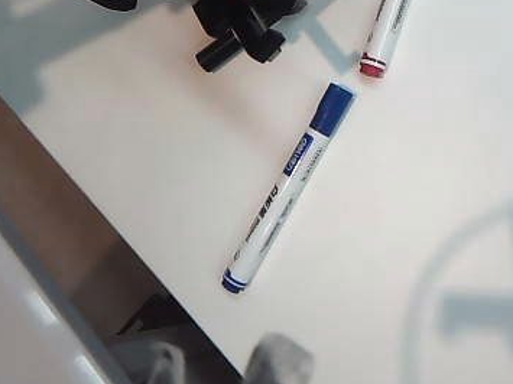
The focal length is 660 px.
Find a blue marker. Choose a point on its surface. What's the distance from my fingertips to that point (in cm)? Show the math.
Where the fingertips would meet: at (217, 351), depth ≈ 9.6 cm
Blue marker: at (335, 101), depth ≈ 40.1 cm
Ahead = object depth - fingertip depth = 40.1 - 9.6 = 30.5 cm
Right of the fingertips ≈ 4.4 cm
Down from the fingertips ≈ -3.4 cm
Distance = √(ahead² + right² + down²) = √(30.5² + 4.4² + (-3.4)²) = 31.0 cm
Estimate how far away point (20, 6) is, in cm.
50.7
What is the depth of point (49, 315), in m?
0.46
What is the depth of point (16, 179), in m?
1.45
